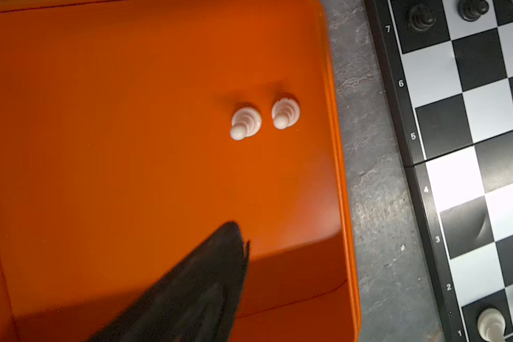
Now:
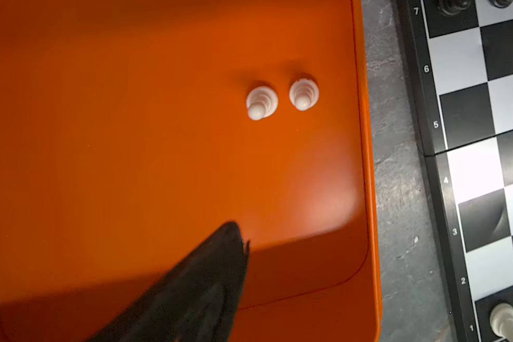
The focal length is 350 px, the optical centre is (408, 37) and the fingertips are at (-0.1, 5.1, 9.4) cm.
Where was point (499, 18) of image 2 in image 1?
[470, 31]
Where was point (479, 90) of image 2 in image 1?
[454, 101]
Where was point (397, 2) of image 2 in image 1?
[371, 21]
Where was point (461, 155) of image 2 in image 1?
[439, 165]
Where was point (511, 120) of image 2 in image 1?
[488, 128]
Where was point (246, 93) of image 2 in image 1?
[231, 115]
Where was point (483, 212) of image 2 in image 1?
[464, 219]
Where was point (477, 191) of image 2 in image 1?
[459, 198]
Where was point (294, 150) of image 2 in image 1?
[278, 167]
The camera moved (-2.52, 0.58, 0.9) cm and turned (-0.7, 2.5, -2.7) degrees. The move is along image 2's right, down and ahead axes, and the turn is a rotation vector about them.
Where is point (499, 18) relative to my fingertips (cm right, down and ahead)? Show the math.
In image 1: (470, 31)
Lens distortion: small
With the camera's turn undone = (470, 31) rotated by (0.7, -2.5, 2.7) degrees = (455, 29)
Parallax in x = 455 - 499 = -44 px
Pixels from centre = 455 - 408 = 47 px
Depth = (focal length * move right - pixels from centre * move ahead) / parallax = (350 * (-2.52) - 47 * 0.9) / (-44) = (-882 - 42.3) / (-44) = -924.3 / (-44) = 21.0 cm
Right of the camera = (x - centre x) * depth / focal length = (499 - 408) * 21.0 / 350 = 5.5 cm
Down from the camera = (y - centre y) * depth / focal length = (18 - 37) * 21.0 / 350 = -1.1 cm
Offset = (right, down, depth) - fingertips = (5.5, -1.1, 21.0) - (-0.1, 5.1, 9.4) = (5.6, -6.2, 11.6) cm
If I closed now, would that point be between the fingertips? no
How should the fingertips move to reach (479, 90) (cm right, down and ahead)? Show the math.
In image 1: (454, 101)
Lens distortion: small
With the camera's turn undone = (454, 101) rotated by (0.7, -2.5, 2.7) degrees = (436, 98)
Parallax in x = 436 - 479 = -43 px
Pixels from centre = 436 - 408 = 28 px
Depth = (focal length * move right - pixels from centre * move ahead) / parallax = (350 * (-2.52) - 28 * 0.9) / (-43) = (-882 - 25.2) / (-43) = -907.2 / (-43) = 21.1 cm
Right of the camera: about 4.3 cm
Down from the camera: about 3.0 cm
Offset = (right, down, depth) - fingertips = (4.3, 3.0, 21.1) - (-0.1, 5.1, 9.4) = (4.4, -2.1, 11.7) cm
If I closed now, would that point be between the fingertips? no
